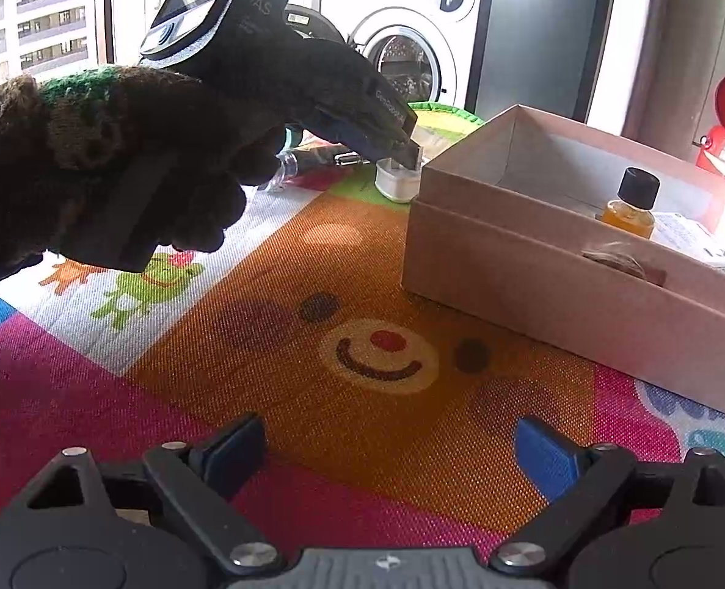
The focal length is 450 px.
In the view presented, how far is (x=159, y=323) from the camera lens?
0.210 meters

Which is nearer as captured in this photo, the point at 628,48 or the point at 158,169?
the point at 158,169

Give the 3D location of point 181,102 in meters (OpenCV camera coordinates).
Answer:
(-0.074, -0.077, 0.162)

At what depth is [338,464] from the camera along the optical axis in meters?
0.156

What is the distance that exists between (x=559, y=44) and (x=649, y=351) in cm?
115.4

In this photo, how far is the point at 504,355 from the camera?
20.5cm

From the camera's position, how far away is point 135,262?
0.589ft

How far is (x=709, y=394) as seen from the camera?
0.173m

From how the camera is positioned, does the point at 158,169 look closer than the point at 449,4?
Yes

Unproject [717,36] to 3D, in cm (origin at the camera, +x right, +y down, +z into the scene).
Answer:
(98.8, -75.5, 83.6)

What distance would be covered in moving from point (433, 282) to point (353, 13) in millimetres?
1601

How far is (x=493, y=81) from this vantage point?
3.959ft

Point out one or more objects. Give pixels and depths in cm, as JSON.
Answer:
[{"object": "colourful play mat", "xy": [382, 352], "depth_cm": 20.3}]

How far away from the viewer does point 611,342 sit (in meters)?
0.191

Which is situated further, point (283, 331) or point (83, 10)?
point (83, 10)

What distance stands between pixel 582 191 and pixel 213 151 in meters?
0.293

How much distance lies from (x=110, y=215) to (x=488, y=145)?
9.44 inches

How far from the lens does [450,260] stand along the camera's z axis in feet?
0.709
